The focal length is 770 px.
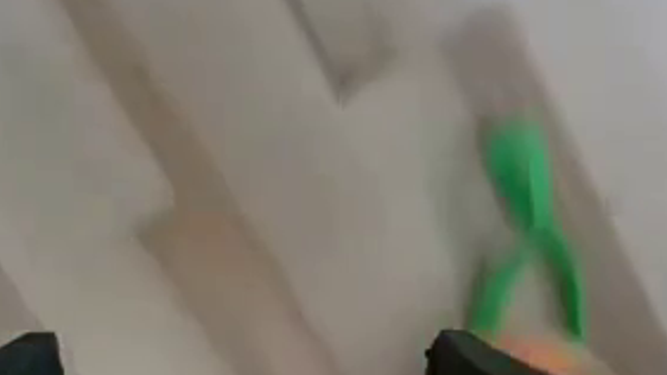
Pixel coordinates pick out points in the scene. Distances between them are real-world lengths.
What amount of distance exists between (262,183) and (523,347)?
7.8 centimetres

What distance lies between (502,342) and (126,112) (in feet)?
0.355

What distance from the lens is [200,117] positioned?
17.7 centimetres

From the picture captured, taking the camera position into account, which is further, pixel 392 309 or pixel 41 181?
pixel 392 309

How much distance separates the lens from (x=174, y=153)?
176 mm

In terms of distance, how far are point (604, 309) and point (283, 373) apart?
8.2 cm

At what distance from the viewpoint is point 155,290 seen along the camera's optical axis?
18.0 cm

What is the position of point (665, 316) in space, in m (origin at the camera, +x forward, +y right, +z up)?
(0.212, 0.082, -0.033)

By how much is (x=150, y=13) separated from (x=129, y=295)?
0.066 metres

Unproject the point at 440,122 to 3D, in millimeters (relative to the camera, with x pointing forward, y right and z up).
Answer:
(191, 24, 15)

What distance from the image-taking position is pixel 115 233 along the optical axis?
6.92 inches

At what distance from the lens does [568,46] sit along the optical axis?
19.5cm

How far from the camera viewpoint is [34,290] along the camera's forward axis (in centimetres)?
17.3

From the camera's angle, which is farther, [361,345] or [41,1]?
[361,345]

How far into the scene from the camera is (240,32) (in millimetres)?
176

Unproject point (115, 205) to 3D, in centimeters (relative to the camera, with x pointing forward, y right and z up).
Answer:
(17.5, -5.1, -0.4)

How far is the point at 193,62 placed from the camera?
175 mm

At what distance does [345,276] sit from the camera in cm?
19.1

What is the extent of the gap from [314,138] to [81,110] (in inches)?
2.13

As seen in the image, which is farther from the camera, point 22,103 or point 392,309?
point 392,309
